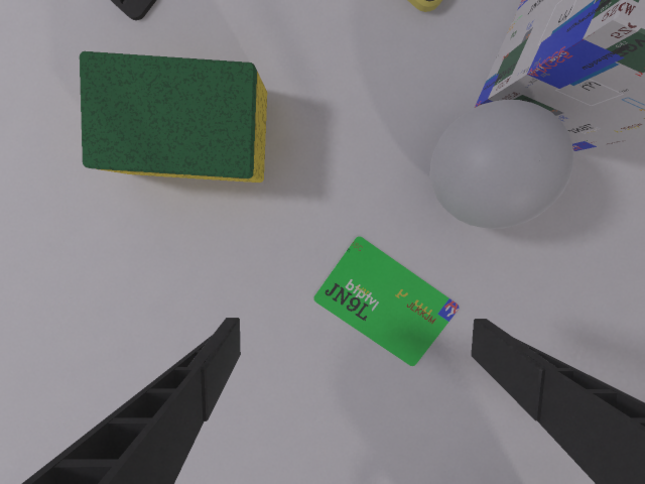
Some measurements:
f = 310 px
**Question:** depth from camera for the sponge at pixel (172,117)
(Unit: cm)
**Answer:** 16.1cm

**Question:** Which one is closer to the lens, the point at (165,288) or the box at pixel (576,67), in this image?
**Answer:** The box at pixel (576,67)

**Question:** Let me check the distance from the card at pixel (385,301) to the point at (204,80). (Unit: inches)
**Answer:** 6.7in

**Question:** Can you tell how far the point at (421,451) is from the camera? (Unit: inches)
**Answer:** 8.9in

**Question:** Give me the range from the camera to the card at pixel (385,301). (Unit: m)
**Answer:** 0.212m

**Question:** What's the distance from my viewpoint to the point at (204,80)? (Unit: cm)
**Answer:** 15.9cm

